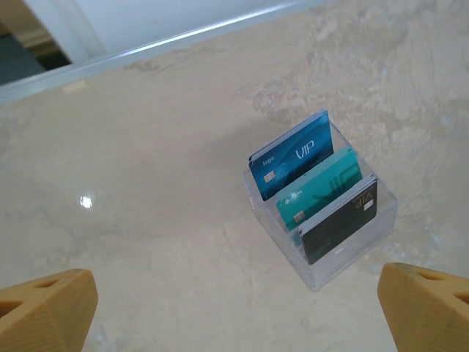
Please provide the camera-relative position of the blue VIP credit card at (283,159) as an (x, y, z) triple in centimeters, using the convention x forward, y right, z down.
(26.3, 4.8, -1.3)
